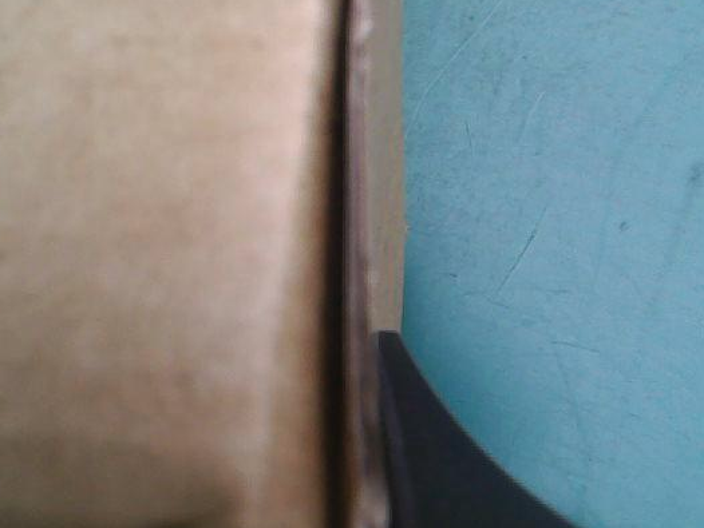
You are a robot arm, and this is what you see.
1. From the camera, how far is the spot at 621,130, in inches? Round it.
11in
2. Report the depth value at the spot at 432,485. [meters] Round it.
0.08m
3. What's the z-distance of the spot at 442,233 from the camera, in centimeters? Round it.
28cm
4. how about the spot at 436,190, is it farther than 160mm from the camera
yes
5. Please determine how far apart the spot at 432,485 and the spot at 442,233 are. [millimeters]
213mm
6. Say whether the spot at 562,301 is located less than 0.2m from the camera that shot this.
no
